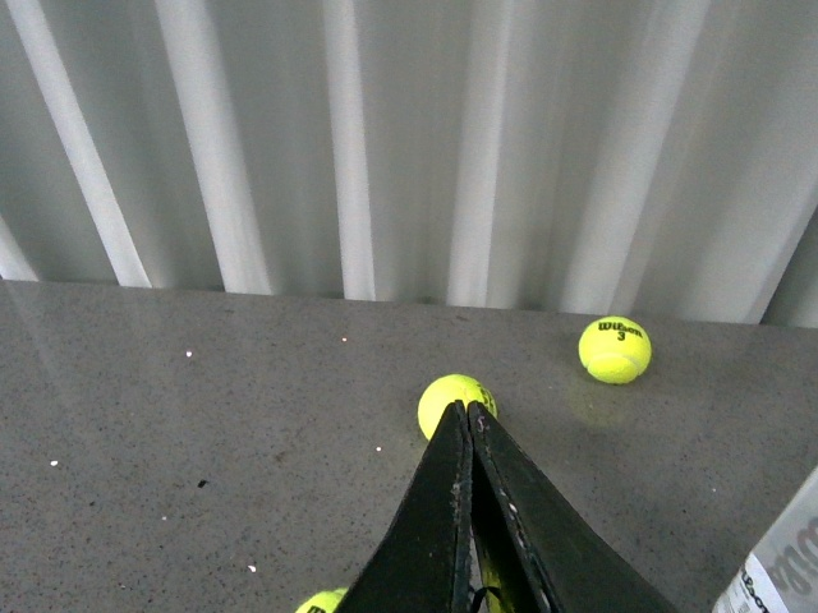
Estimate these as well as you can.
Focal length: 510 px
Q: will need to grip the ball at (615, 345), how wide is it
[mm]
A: Somewhere near 69 millimetres.
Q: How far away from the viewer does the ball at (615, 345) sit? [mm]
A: Maybe 502 millimetres.
